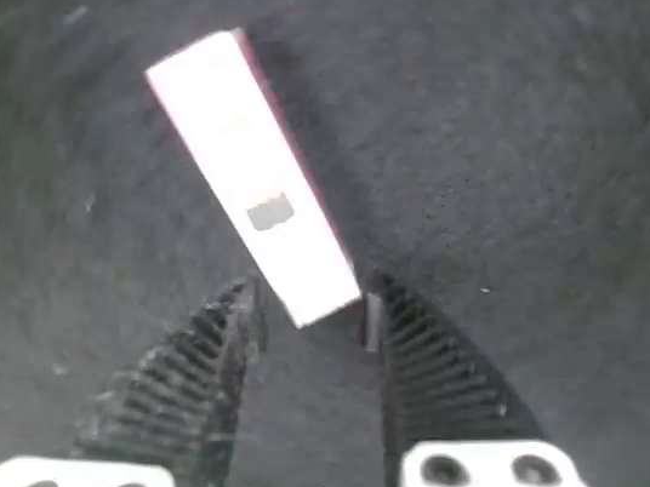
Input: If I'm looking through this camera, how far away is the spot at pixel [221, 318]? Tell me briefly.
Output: It's 11.4 centimetres away.
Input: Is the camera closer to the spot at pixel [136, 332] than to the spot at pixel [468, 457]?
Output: No.
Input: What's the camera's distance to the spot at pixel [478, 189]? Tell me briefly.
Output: 12.8 centimetres.
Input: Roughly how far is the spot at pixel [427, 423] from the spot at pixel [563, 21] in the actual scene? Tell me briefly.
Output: Close to 8.5 centimetres.
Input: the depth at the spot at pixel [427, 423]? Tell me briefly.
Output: 8.9 centimetres from the camera.
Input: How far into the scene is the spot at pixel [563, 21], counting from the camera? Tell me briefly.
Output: About 11.3 centimetres from the camera.
